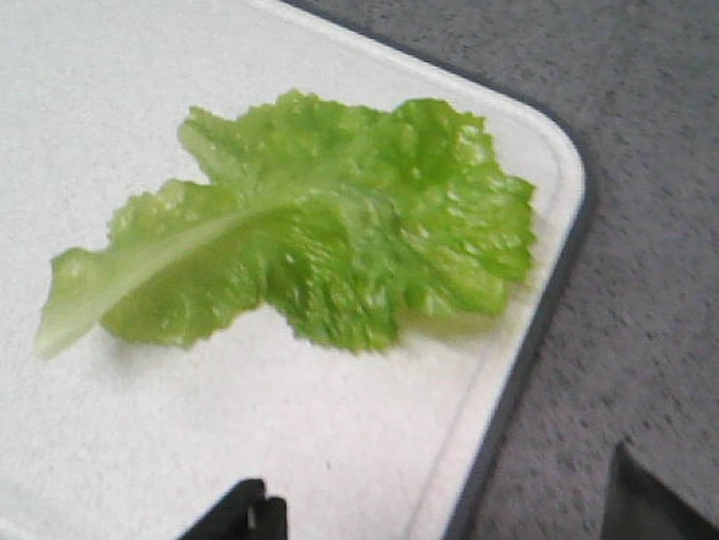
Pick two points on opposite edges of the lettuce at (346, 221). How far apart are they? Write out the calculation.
Real size ≈ 13.9 cm
Edge pixels: (110, 223), (532, 221)
Apparent size = √((532 - 110)² + (223 - 221)²) = 422 px
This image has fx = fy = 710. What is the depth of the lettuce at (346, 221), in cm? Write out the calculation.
Distance = focal length × real size / apparent size = 710 × 13.9 / 422 = 23.4 cm
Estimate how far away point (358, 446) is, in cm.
22.1
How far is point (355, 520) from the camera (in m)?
0.21
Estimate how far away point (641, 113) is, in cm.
32.5
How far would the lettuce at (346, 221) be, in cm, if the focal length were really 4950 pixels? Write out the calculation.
Distance = focal length × real size / apparent size = 4950 × 13.9 / 422 = 163.0 cm
